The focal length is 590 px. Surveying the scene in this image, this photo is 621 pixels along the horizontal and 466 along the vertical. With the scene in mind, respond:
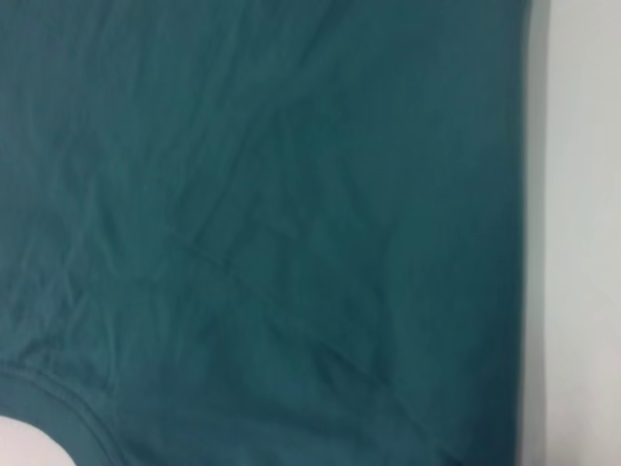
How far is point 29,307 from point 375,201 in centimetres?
20.8

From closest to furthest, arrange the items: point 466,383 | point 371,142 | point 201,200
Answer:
point 466,383
point 371,142
point 201,200

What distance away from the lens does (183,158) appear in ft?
0.948

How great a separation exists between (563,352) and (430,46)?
0.410 feet

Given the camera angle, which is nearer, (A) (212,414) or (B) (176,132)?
(A) (212,414)

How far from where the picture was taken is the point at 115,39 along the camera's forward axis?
330mm

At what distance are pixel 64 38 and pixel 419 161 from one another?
243 millimetres

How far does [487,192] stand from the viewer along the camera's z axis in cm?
21.4

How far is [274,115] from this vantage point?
267 mm

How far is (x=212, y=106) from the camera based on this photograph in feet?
0.942

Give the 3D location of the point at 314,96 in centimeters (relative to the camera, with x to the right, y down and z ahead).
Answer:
(-0.1, -6.1, 25.9)

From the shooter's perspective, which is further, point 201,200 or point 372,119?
point 201,200

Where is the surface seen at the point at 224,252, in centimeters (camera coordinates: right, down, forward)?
(-4.2, 0.8, 26.6)

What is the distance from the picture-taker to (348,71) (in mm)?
252

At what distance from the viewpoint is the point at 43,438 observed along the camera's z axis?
0.301 metres

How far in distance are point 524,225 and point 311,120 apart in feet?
0.331

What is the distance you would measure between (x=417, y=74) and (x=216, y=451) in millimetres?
178

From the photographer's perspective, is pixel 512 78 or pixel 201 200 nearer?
pixel 512 78

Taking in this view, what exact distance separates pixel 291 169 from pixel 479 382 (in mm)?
117

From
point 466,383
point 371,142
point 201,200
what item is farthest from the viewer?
point 201,200

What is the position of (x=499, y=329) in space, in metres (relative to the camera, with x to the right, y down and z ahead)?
(0.064, 0.033, 0.206)

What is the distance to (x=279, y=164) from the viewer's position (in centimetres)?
26.0

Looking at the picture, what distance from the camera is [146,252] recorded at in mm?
290
